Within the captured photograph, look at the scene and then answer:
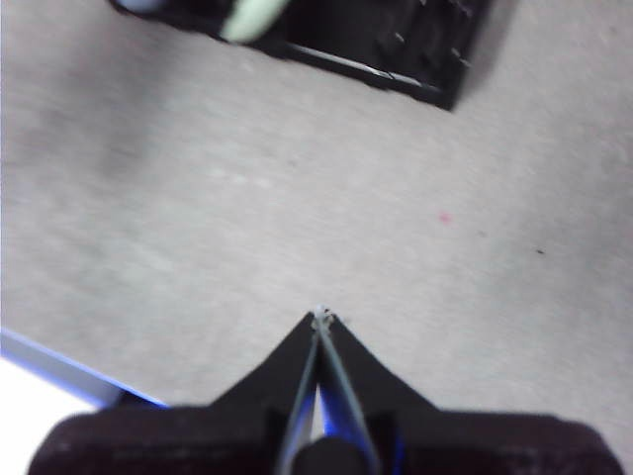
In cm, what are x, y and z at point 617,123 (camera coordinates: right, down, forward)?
(27.9, -10.8, 42.5)

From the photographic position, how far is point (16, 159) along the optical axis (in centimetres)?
47.3

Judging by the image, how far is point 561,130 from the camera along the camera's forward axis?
1.408ft

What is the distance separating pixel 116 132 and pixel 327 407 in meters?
0.451

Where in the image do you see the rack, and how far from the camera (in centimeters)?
(397, 44), 43.8 centimeters

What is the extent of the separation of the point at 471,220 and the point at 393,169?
0.088 m

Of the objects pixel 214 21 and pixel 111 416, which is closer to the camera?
pixel 111 416

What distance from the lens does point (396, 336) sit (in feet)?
1.314

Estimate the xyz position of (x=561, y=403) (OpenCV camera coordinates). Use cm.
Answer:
(19.9, 14.1, 37.7)

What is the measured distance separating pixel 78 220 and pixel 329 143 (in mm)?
265

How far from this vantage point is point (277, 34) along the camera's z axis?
0.453m

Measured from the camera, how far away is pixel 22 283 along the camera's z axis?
1.450ft

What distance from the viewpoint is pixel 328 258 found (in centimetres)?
42.2

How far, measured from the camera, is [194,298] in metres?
0.425

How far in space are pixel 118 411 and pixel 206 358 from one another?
0.375 meters

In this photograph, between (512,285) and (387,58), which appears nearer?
(512,285)

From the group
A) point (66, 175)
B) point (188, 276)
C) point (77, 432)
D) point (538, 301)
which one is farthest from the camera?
point (66, 175)

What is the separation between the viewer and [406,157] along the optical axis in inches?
17.22
